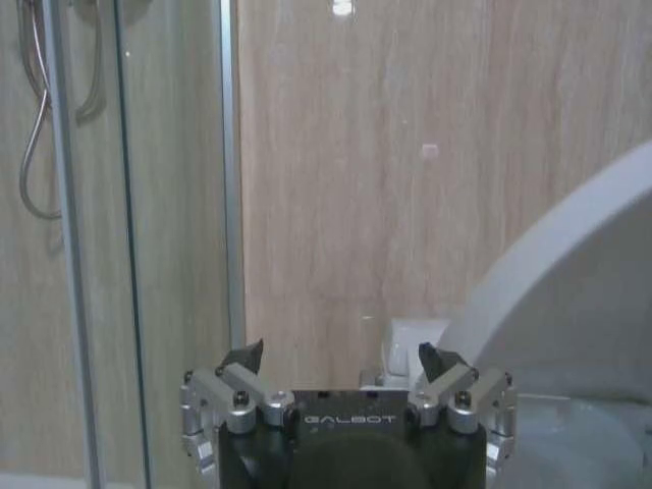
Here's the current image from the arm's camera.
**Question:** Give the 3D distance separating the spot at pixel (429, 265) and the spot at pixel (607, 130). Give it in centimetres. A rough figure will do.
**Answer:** 53

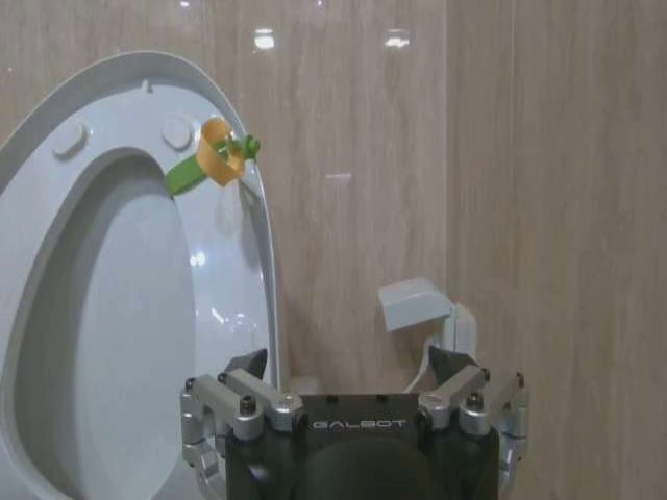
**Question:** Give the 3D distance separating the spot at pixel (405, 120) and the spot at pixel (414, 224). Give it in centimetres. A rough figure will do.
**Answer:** 18

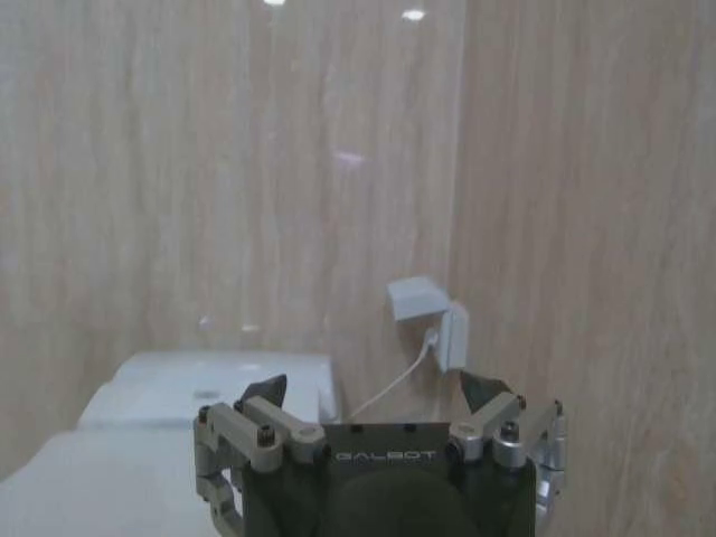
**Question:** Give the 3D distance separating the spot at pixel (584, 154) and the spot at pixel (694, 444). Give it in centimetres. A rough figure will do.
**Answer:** 25

